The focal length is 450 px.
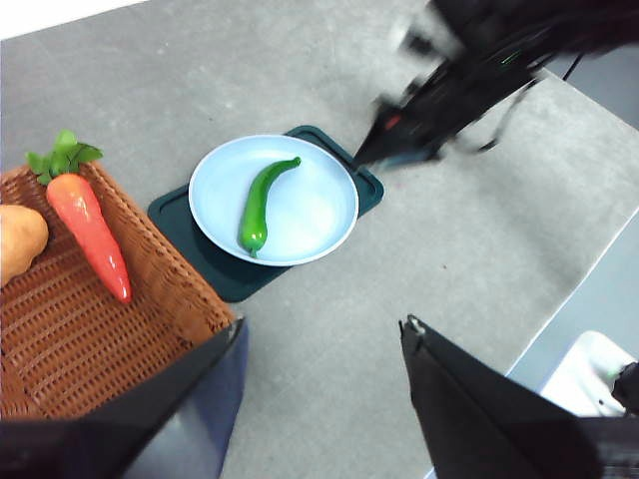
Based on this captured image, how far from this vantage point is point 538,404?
0.08 metres

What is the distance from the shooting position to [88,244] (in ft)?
1.43

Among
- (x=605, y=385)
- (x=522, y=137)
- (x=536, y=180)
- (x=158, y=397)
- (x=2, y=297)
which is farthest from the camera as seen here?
(x=522, y=137)

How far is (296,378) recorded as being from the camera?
448 mm

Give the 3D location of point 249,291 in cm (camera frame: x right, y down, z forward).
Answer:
(-8.4, 5.6, 48.7)

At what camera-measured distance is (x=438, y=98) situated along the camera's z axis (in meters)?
0.40

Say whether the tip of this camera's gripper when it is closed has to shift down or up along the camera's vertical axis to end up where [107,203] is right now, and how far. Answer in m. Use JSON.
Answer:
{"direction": "up", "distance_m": 0.065}

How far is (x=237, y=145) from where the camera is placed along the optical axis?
58.0 centimetres

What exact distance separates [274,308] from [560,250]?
0.39m

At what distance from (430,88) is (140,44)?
0.49m

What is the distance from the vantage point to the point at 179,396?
86 mm

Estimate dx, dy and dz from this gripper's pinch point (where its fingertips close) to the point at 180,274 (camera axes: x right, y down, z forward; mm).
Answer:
(-136, 5, 288)

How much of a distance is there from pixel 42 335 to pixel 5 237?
0.09 metres

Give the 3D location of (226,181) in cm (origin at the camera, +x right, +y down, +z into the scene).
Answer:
(-12.6, -7.4, 56.6)

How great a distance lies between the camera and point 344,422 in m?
0.43

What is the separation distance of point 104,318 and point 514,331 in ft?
1.44

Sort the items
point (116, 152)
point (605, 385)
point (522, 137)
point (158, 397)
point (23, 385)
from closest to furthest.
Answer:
point (158, 397) → point (23, 385) → point (605, 385) → point (116, 152) → point (522, 137)

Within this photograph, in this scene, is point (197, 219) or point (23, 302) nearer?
point (23, 302)

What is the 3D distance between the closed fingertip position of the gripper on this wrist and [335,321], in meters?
0.36

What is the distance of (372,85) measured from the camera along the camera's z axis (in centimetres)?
73.9

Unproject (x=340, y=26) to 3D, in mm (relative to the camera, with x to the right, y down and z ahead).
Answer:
(25, -384, 816)

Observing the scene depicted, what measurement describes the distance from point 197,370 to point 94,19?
30.71 inches

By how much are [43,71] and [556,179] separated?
75.0 cm

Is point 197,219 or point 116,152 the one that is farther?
point 116,152

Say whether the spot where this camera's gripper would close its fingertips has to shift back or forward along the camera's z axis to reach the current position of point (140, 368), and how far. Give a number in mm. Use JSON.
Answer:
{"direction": "forward", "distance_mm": 281}

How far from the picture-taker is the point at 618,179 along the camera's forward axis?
2.355 ft

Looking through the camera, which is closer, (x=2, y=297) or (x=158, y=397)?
(x=158, y=397)
